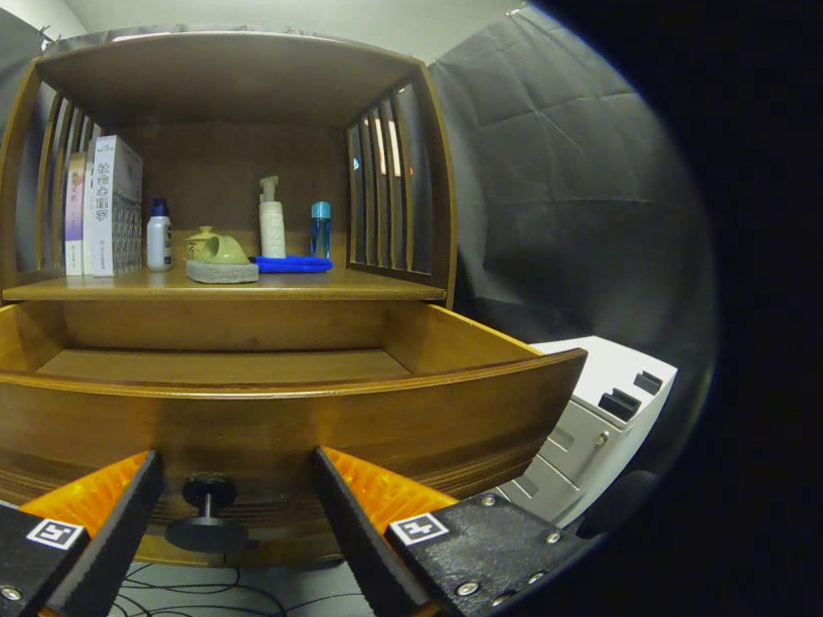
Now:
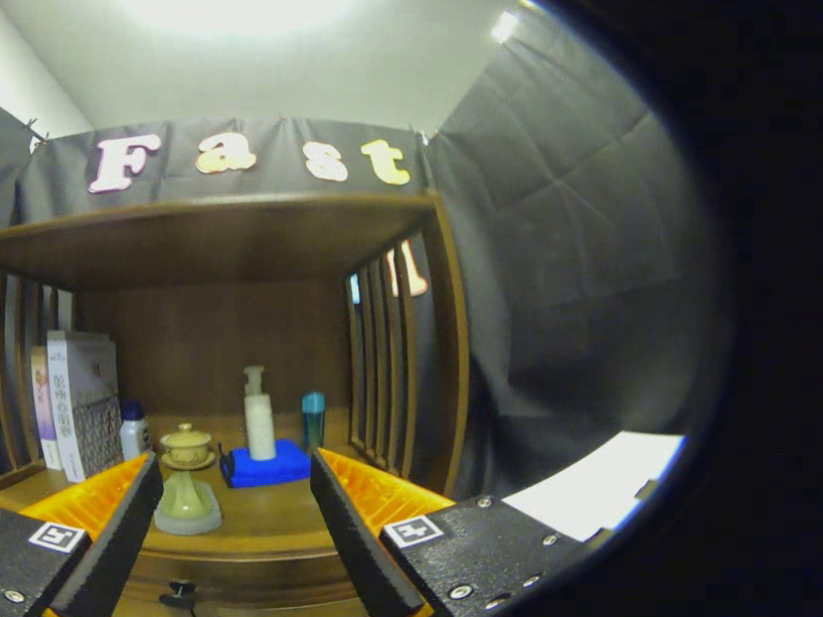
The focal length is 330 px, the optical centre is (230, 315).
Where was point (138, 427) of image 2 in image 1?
[164, 222]
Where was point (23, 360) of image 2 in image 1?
[63, 168]
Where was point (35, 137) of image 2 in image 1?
[46, 39]
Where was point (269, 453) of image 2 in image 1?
[280, 254]
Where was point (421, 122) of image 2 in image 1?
[420, 52]
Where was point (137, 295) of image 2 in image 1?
[163, 131]
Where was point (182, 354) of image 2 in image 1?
[202, 178]
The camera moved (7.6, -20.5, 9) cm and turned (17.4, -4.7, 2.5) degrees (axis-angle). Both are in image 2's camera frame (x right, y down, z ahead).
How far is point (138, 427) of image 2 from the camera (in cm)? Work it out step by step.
Match in image 1: (164, 222)
Lens distortion: too large to triangulate
Depth by eye ≈ 47.0 cm
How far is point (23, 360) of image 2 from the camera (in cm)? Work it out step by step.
Match in image 1: (63, 168)
Lens distortion: too large to triangulate
Depth by eye ≈ 43.1 cm
